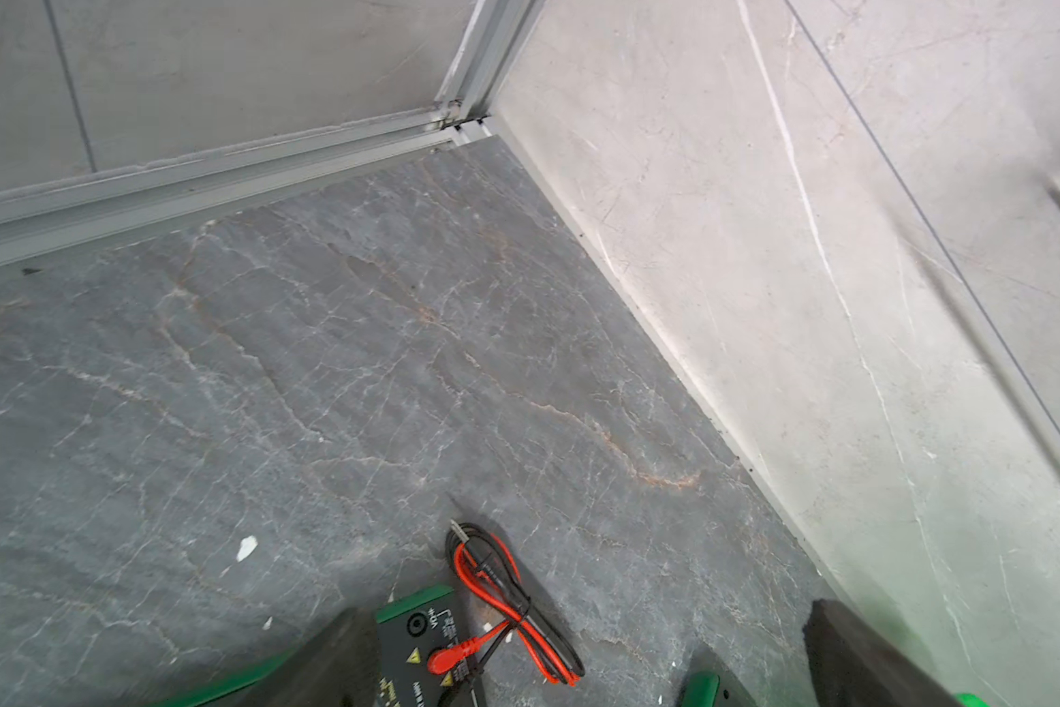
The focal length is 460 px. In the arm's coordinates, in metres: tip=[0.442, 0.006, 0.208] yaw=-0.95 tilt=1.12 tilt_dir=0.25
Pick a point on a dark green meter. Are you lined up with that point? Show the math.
Dark green meter: pixel (428, 679)
Spot straight below the gripper: (364, 650)
Error right in the image ~ 0.025 m
Error up in the image ~ -0.011 m
Image right, in the arm's axes = (cos(yaw), sin(yaw)) = (cos(-0.95), sin(-0.95)) = (0.582, -0.813)
Image up, in the arm's axes = (-sin(yaw), cos(yaw)) = (0.813, 0.582)
Move = error right * image right + error up * image up = 0.025 * (0.582, -0.813) + (-0.011) * (0.813, 0.582) = (0.006, -0.027) m
New position = tip + move = (0.442, 0.006) + (0.006, -0.027) = (0.448, -0.021) m
Distance to move = sqrt(0.006**2 + (-0.027)**2) = 0.028 m
Lined up (within 0.02 m)? 0.028 >= 0.02, so no
